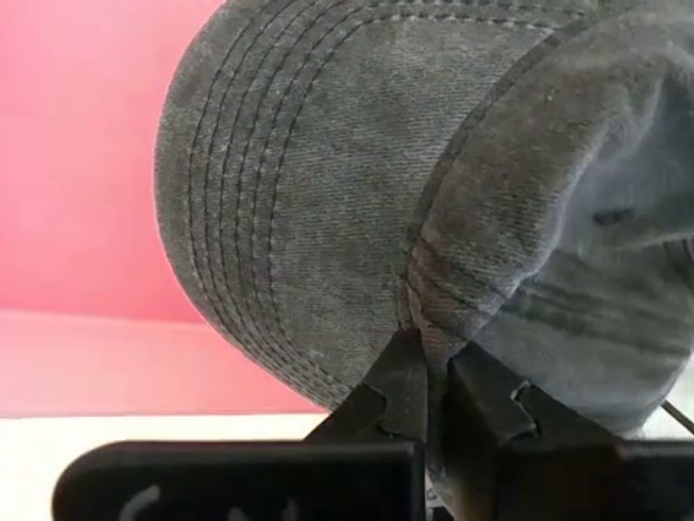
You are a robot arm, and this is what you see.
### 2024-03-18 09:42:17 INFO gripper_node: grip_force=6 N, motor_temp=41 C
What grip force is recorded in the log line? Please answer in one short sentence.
The recorded grip force is 6 N.

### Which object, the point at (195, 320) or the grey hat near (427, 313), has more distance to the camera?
The point at (195, 320)

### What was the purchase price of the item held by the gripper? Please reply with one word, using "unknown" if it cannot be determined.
Unknown

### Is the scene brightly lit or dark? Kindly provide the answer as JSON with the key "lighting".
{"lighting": "brightly lit"}

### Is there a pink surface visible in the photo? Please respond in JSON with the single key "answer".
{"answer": "yes"}

